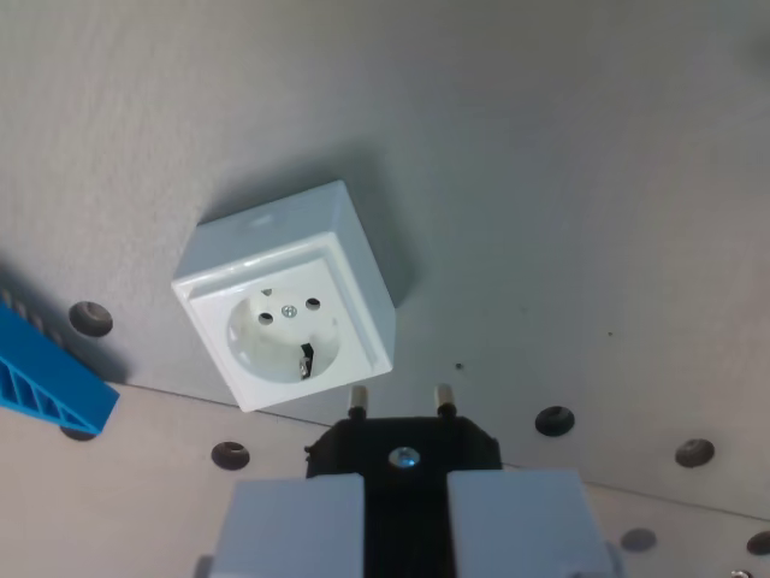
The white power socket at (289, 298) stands 50 mm high.
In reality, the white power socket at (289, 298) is 72 mm wide.
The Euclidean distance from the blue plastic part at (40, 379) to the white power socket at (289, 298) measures 107 mm.
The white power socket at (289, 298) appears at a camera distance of 267 mm.
